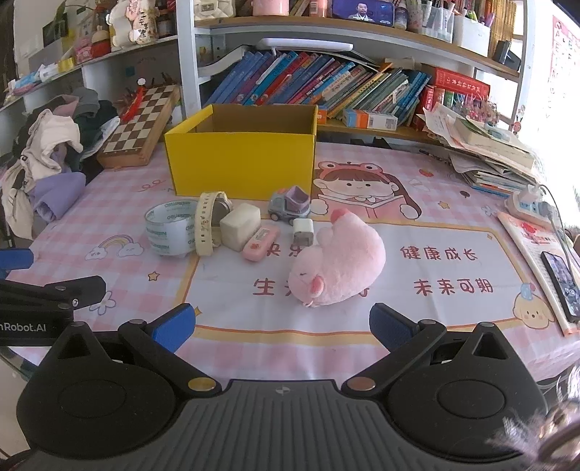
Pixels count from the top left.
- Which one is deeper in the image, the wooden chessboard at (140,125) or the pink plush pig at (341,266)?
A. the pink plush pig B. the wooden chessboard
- B
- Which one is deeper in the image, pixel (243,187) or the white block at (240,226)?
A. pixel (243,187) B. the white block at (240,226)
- A
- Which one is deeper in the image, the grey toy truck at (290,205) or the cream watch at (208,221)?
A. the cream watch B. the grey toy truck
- B
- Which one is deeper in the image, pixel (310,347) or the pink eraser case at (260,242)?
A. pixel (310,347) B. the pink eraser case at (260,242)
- B
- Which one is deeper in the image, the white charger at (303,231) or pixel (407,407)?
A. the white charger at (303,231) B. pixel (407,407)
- A
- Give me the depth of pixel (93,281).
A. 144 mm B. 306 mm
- A
